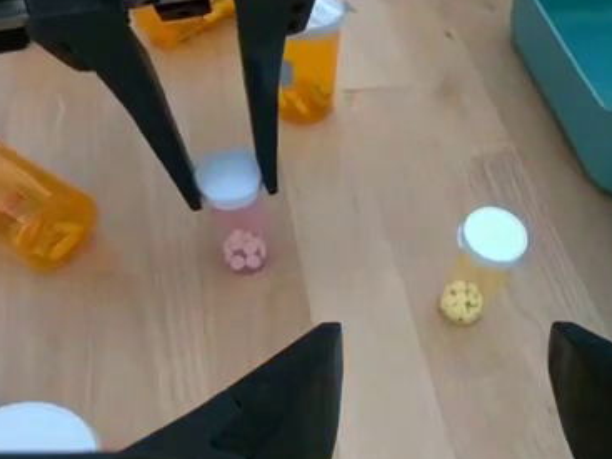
> At what distance from the camera does pixel column 527, row 408 appear?
about 223 mm
> Tell me how far into the scene pixel column 4, row 251 sits, measured from the camera.
about 266 mm
> What's the camera depth reading for pixel column 326, row 296?
about 258 mm
